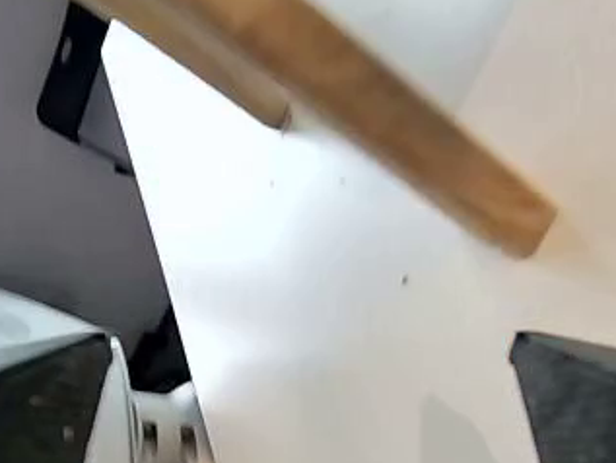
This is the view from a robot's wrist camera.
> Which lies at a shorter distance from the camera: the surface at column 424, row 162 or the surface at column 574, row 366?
The surface at column 574, row 366 is the nearer one.
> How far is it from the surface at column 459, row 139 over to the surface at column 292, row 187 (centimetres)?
I'd say 15.6cm.
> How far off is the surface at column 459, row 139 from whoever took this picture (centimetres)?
Maybe 16.0cm.
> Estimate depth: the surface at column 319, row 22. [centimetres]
14.8cm or so.
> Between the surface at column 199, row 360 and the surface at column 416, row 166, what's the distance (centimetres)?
It's about 22.5cm.
